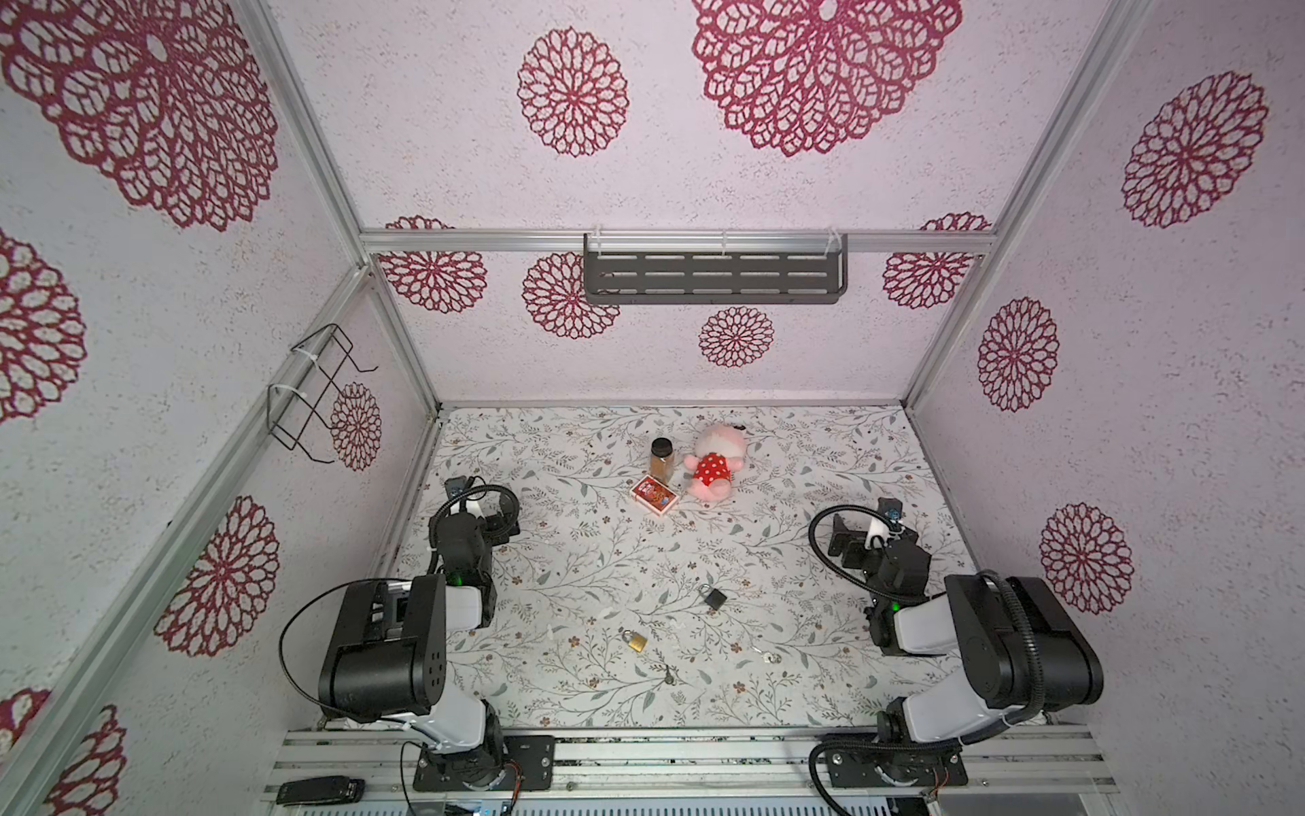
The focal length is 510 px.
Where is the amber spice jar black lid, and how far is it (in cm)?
(661, 457), 102.2 cm
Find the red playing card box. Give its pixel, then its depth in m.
(652, 491), 1.051 m
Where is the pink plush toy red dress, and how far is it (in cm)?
(721, 451), 106.3 cm
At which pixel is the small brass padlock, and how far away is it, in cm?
(637, 641), 86.2 cm
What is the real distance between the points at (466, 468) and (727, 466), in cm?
56.8
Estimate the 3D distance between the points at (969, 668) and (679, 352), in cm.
84.9
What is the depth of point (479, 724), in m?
0.645
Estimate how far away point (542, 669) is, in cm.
84.3
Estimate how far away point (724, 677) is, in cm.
83.8
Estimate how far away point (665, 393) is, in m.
1.261
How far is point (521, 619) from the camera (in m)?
0.897
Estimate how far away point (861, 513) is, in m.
0.804
